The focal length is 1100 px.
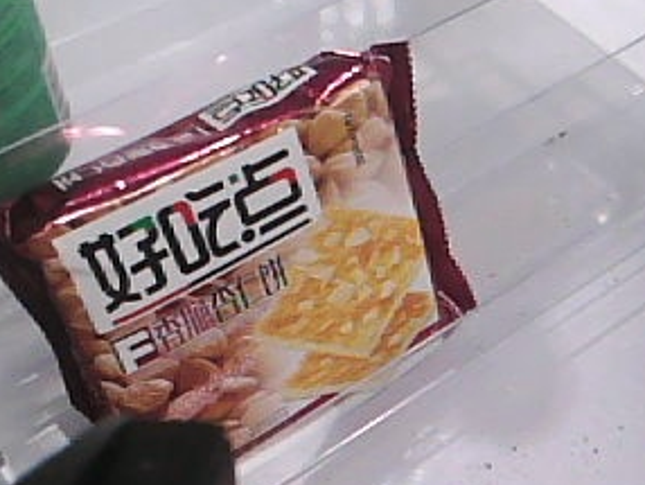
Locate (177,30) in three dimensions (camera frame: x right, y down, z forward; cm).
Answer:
(-7.3, -10.8, 57.8)

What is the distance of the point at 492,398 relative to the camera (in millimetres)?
423

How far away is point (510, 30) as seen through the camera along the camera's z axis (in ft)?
1.852

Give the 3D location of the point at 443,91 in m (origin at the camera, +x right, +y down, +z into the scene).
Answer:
(0.059, -0.074, 0.539)

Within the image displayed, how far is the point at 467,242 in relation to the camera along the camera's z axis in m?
0.474

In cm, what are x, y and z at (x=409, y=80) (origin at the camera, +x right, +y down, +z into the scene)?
(2.9, -5.4, 36.9)

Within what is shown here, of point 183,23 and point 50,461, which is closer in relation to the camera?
point 50,461

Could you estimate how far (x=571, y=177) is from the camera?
0.495m

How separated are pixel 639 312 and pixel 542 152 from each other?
0.326 ft

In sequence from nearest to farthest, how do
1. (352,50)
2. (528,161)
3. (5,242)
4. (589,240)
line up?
(5,242) < (352,50) < (589,240) < (528,161)

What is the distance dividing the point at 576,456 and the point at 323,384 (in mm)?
98

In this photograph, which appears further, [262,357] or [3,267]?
[262,357]

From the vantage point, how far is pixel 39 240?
32.3 centimetres

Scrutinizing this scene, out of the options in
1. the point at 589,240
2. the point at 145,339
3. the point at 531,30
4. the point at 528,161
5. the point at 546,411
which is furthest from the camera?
the point at 531,30

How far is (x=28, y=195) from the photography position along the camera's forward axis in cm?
34.1

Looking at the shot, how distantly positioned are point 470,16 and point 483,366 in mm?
220

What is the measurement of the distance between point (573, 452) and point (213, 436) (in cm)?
31.4

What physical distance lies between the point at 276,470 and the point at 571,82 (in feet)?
0.814

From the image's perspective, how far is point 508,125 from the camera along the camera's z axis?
519mm

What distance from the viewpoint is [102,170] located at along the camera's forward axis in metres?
0.339

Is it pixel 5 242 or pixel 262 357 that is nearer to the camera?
pixel 5 242

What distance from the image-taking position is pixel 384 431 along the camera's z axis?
0.417 metres

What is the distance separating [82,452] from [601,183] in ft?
1.357
